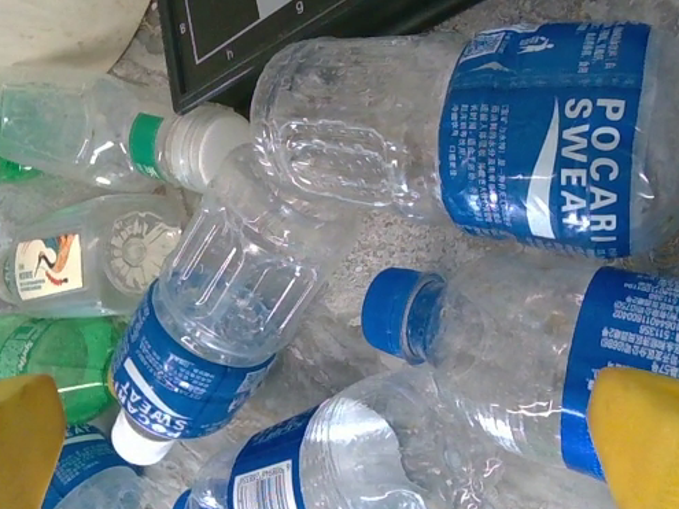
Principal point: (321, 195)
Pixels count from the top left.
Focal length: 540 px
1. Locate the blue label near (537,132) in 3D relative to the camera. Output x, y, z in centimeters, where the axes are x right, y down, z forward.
(5.2, -1.5, 12.8)
